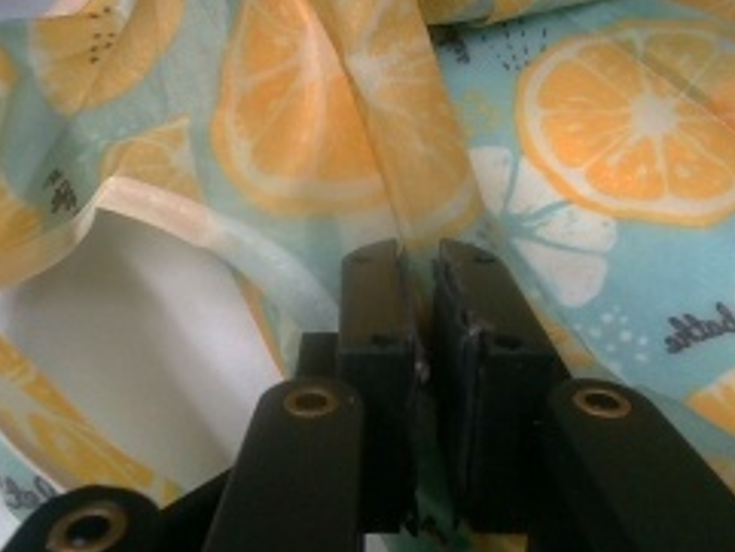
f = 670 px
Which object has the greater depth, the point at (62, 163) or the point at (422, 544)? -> the point at (62, 163)
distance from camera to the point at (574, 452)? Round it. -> 6 cm
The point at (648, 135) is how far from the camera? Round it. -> 13 cm
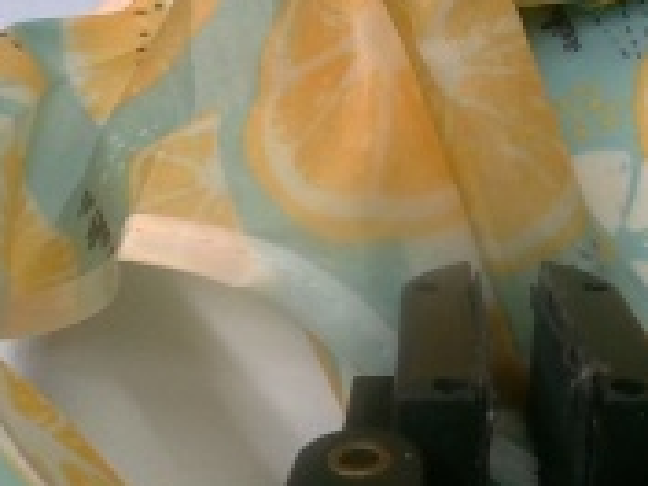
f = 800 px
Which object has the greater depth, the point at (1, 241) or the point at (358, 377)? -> the point at (1, 241)
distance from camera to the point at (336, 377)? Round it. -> 11 cm
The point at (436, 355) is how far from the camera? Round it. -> 8 cm
